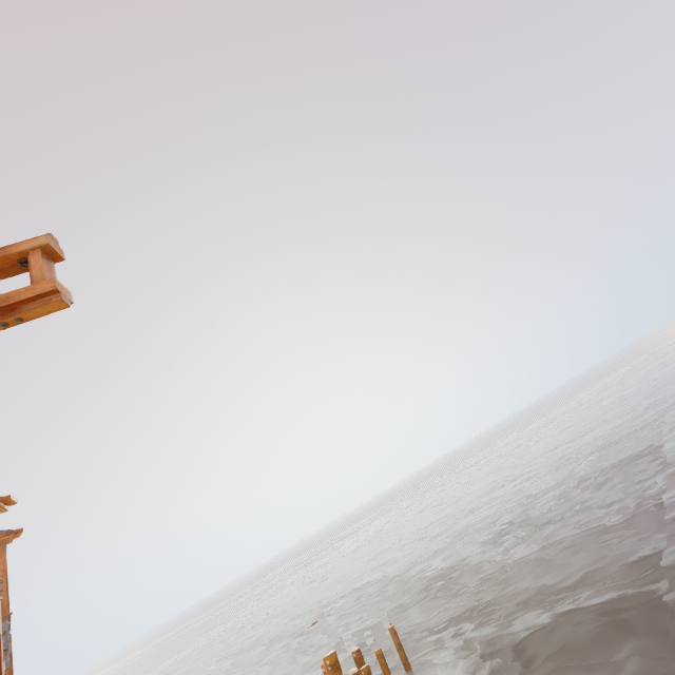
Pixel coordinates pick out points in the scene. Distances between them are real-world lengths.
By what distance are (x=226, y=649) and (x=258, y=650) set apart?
1168 centimetres

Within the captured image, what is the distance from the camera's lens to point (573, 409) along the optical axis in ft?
209

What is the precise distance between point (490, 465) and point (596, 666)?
5140cm

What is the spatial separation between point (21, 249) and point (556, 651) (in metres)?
12.9

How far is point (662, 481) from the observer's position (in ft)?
44.3

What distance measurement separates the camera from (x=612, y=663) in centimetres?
690

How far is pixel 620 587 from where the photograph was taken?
8930 mm

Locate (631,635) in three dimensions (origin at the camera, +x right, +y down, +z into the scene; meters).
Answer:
(6.35, 6.45, 7.30)

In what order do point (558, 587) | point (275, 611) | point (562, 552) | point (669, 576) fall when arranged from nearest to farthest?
point (669, 576), point (558, 587), point (562, 552), point (275, 611)

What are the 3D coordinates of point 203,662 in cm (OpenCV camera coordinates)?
(-1304, 3154, 3272)

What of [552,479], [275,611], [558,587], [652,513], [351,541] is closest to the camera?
[558,587]

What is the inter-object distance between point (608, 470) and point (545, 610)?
12.4 meters

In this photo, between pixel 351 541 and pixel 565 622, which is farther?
pixel 351 541

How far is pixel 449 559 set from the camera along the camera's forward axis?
1956 centimetres

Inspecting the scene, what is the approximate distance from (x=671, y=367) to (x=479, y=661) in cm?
5117

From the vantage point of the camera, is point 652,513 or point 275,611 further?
point 275,611

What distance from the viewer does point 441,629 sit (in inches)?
485

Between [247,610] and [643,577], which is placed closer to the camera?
[643,577]

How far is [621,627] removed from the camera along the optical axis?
7668 mm

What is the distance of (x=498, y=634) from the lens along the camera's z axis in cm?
1005

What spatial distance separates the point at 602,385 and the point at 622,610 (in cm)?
9003

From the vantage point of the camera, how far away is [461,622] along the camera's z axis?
39.1 ft

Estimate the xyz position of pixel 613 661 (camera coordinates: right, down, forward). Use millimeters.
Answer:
(5663, 6659, 6930)
